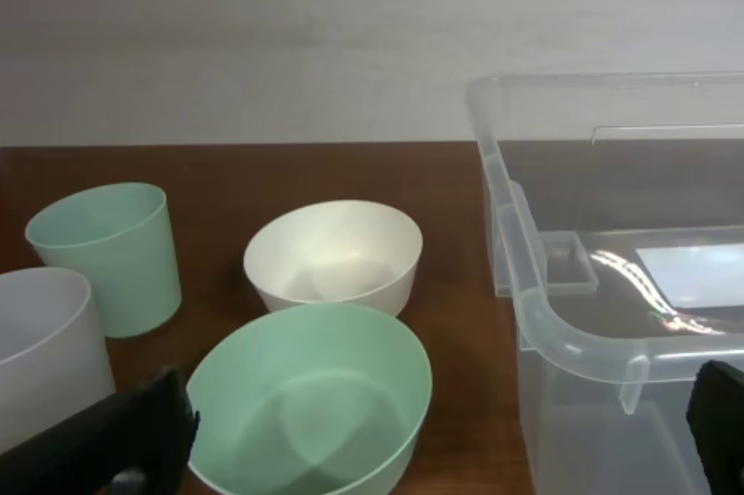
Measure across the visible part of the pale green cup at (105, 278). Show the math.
True span ≈ 9.9 cm
Opposite edges: (91, 189), (115, 336)
Apparent span = √((115 − 91)² + (336 − 189)²) = 149 px
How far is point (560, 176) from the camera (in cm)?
41.5
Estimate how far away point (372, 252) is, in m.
0.403
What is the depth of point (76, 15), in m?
0.569
